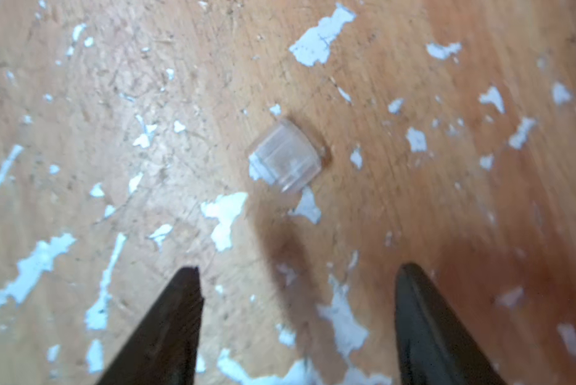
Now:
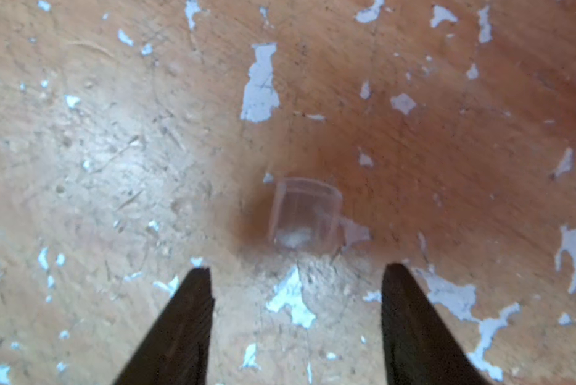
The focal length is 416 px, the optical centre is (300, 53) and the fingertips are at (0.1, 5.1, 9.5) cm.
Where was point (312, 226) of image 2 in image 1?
[280, 174]
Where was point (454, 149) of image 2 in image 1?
[429, 208]
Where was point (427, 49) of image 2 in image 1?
[464, 114]
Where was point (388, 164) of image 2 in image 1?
[371, 176]
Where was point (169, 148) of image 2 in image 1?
[223, 28]
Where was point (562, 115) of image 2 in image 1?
[534, 256]
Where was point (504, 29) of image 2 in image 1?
[535, 149]
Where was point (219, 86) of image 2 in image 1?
[292, 13]
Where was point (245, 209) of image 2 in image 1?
[242, 119]
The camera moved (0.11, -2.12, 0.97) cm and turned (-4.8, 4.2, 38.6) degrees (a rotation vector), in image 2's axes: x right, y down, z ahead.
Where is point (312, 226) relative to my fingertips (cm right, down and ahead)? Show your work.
In image 1: (280, 174)
Lens distortion: small
Without the rotation = (280, 174) rotated by (4.8, -4.2, -38.6) degrees = (319, 136)
Parallax in y = 136 − 226 = -90 px
Pixels from centre = 136 − 53 = 83 px
Depth = (focal length × move down − pixels from centre × move ahead) ÷ parallax = (416 × (-2.12) − 83 × 0.97) ÷ (-90) = (-881.92 − 80.51) ÷ (-90) = -962.43 ÷ (-90) = 10.7 cm
Right of the camera ≈ 0.3 cm
Down from the camera ≈ 4.1 cm
Offset = (right, down, depth) − fingertips = (0.3, 4.1, 10.7) − (0.1, 5.1, 9.5) = (0.2, -1.0, 1.2) cm
Would closing now pinch that exact spot? maybe
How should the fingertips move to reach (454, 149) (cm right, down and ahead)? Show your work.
In image 1: (429, 208)
Lens distortion: small
Without the rotation = (429, 208) rotated by (4.8, -4.2, -38.6) degrees = (450, 70)
Parallax in y = 70 − 149 = -79 px
Pixels from centre = 70 − 53 = 17 px
Depth = (focal length × move down − pixels from centre × move ahead) ÷ parallax = (416 × (-2.12) − 17 × 0.97) ÷ (-79) = (-881.92 − 16.49) ÷ (-79) = -898.41 ÷ (-79) = 11.4 cm
Right of the camera = (x − centre x) × depth ÷ focal length = (454 − 300) × 11.4 ÷ 416 = 4.2 cm
Down from the camera = (y − centre y) × depth ÷ focal length = (149 − 53) × 11.4 ÷ 416 = 2.6 cm
Offset = (right, down, depth) − fingertips = (4.2, 2.6, 11.4) − (0.1, 5.1, 9.5) = (4.1, -2.5, 1.9) cm
Would closing now pinch that exact spot? no
